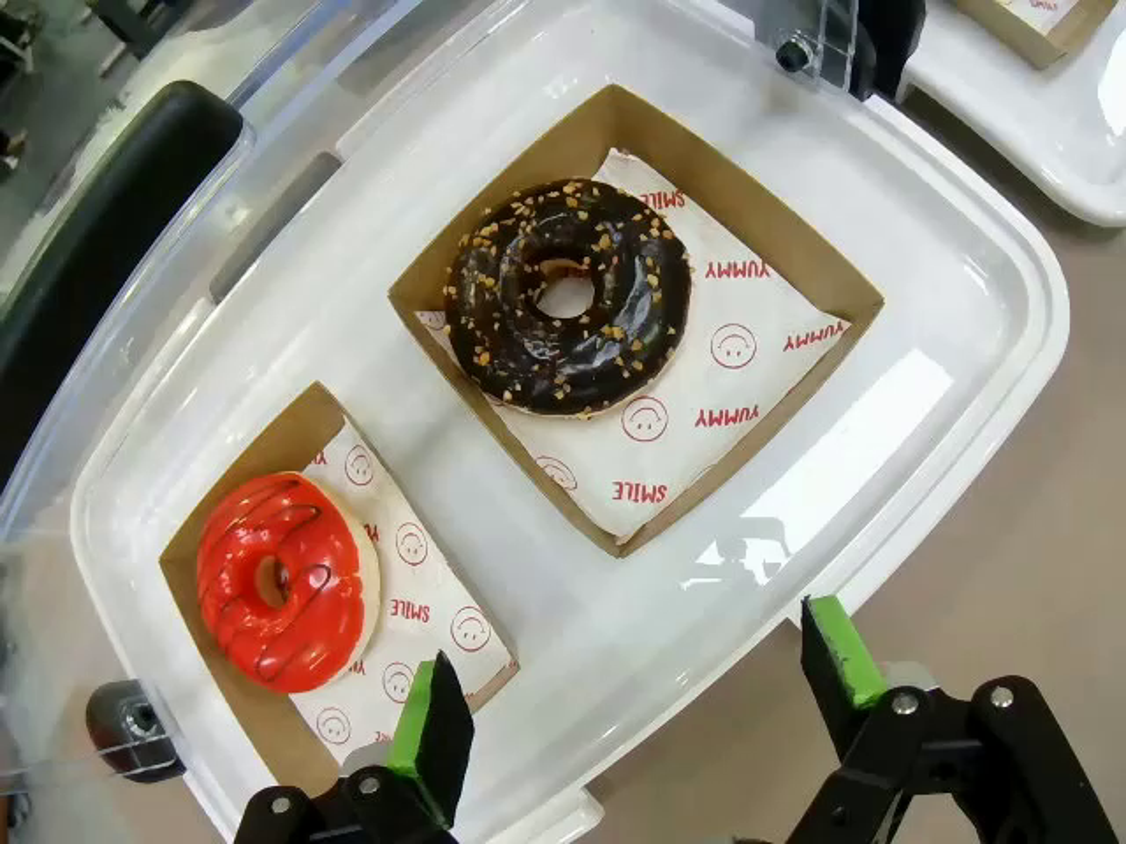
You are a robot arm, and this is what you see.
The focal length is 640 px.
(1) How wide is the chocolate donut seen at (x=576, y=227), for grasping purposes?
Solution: Around 0.090 meters.
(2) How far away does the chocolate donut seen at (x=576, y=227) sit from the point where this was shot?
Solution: Around 0.229 meters.
